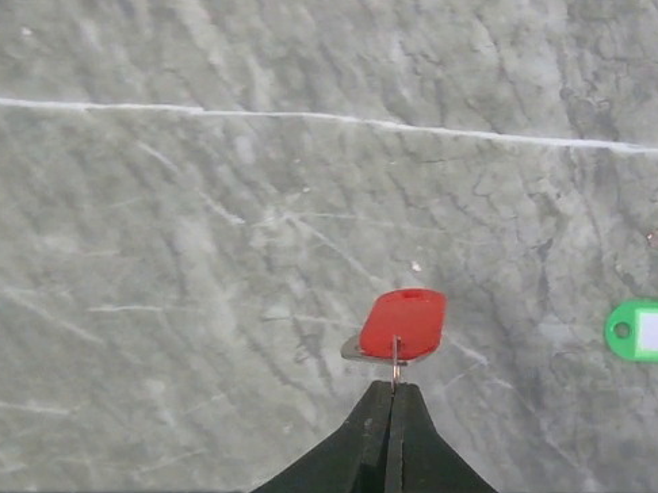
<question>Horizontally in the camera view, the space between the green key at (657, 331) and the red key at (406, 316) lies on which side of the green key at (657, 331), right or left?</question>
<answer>left</answer>
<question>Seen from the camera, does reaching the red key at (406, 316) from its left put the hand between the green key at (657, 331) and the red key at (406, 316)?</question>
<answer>no</answer>
